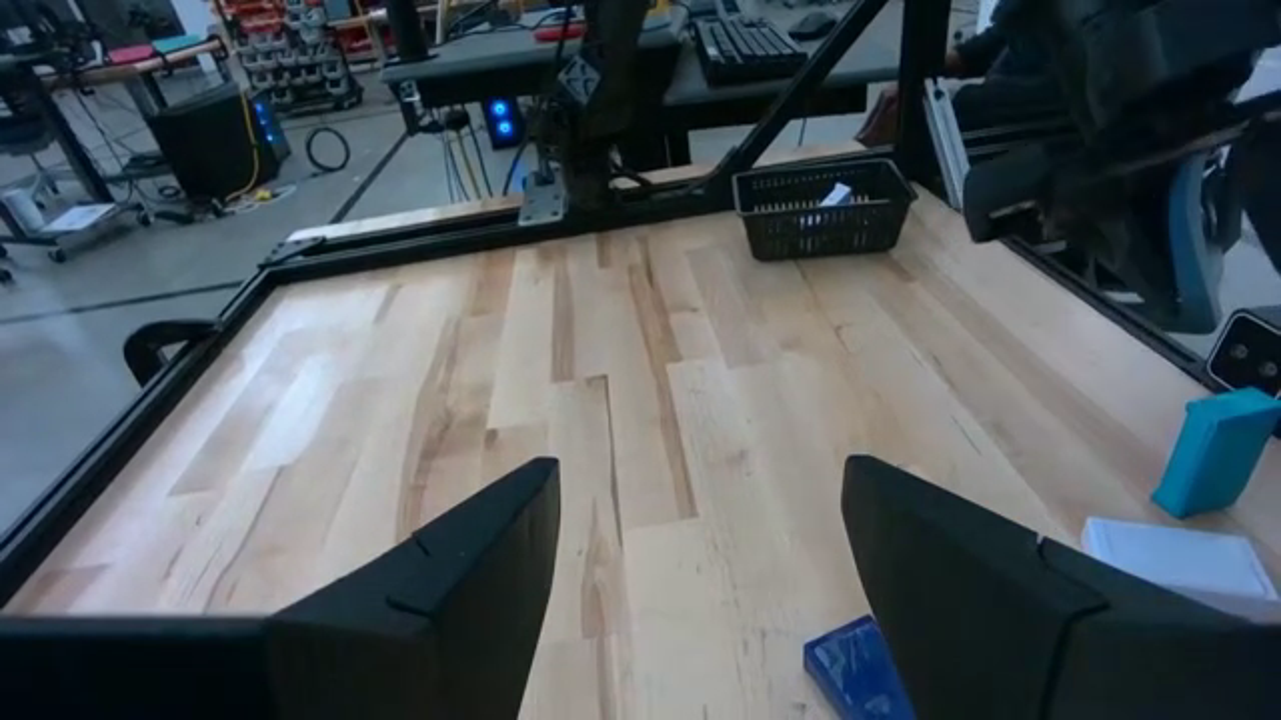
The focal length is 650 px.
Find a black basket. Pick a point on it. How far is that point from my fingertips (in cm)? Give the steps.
Where the fingertips would meet: at (706, 479), depth ≈ 11.0 cm
Black basket: at (797, 229), depth ≈ 57.7 cm
Forward = object depth - fingertip depth = 57.7 - 11.0 = 46.7 cm
Right of the fingertips ≈ 12.5 cm
Down from the fingertips ≈ -14.1 cm
Distance = √(forward² + right² + down²) = √(46.7² + 12.5² + (-14.1)²) = 50.4 cm
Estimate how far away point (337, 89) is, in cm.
503.2
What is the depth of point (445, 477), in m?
0.415
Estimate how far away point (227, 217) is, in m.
3.805
